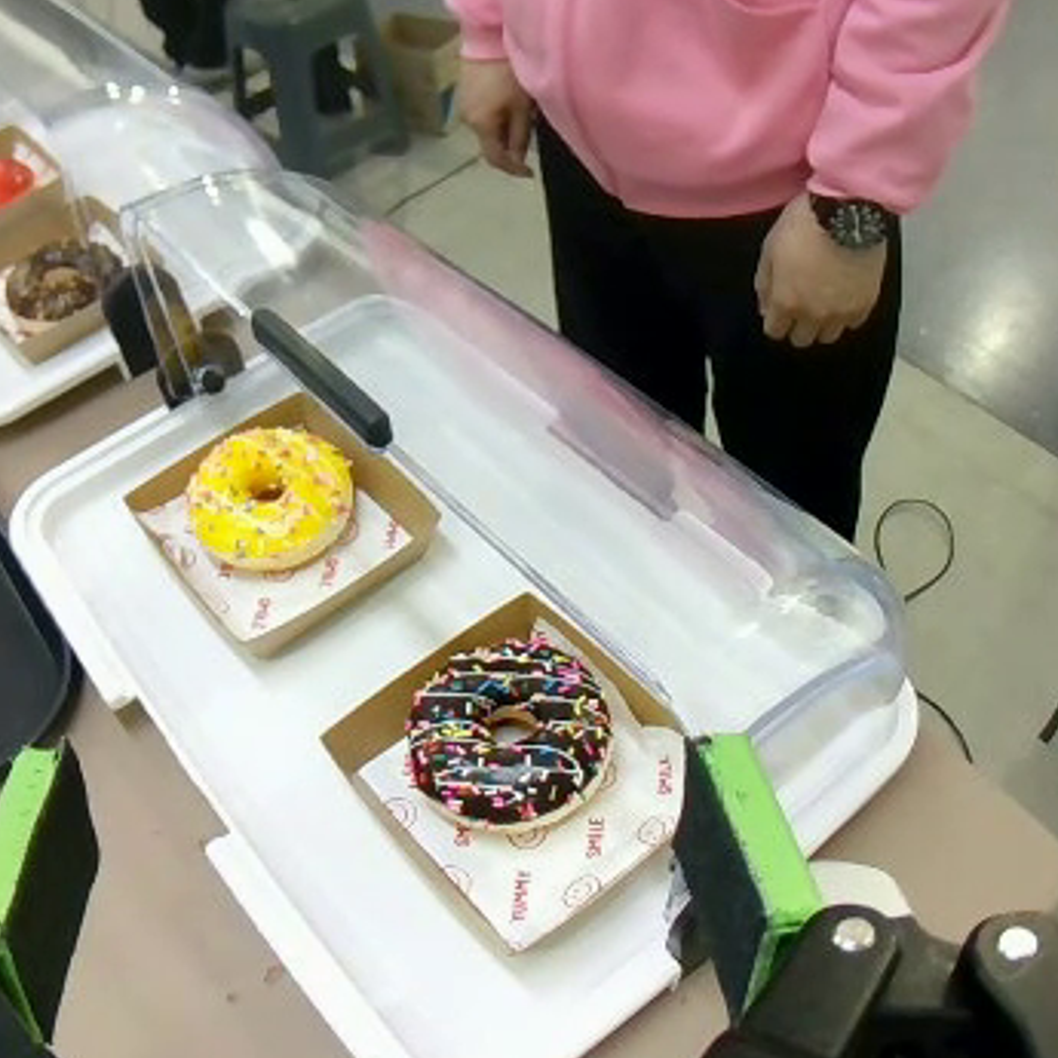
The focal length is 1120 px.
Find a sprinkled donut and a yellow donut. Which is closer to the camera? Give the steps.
Sprinkled donut: at (498, 783), depth ≈ 48.2 cm
Yellow donut: at (274, 486), depth ≈ 62.8 cm
Depths: 48.2 < 62.8
Closer to the camera: sprinkled donut
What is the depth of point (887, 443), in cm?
174.9
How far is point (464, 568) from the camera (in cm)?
60.9
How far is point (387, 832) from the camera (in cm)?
50.6
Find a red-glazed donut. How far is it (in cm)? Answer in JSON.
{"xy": [1, 179], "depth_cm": 94.8}
